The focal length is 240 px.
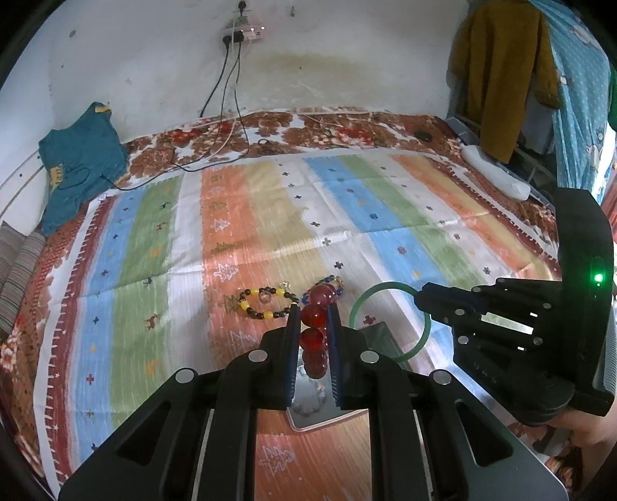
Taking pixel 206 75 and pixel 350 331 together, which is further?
pixel 206 75

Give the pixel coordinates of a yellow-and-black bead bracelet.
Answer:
(266, 305)

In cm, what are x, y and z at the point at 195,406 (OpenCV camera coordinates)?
(-3.6, 4.6, 5.5)

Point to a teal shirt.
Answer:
(77, 166)

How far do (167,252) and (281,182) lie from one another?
0.33m

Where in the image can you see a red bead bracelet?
(314, 317)

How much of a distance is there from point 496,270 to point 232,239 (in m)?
0.59

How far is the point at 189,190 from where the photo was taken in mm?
542

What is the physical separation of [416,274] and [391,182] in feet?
1.15

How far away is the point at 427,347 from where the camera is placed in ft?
0.98

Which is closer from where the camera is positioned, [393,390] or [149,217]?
[393,390]

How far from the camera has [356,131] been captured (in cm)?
88.5

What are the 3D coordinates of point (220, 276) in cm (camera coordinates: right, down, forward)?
(-15.4, 3.8, 37.5)

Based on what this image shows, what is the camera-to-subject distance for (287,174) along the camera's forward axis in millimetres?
630

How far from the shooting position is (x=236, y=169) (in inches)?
24.77

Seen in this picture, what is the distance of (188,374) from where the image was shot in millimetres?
63

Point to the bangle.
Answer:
[370, 305]

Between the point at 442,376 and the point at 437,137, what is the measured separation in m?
1.21

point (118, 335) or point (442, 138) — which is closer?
point (118, 335)

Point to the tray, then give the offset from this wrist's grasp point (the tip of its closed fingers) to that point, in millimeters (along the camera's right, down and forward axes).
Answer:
(324, 416), offset (14, 159, 104)

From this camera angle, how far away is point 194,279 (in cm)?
36.1

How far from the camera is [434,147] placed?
0.92 m

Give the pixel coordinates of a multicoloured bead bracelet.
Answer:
(334, 283)
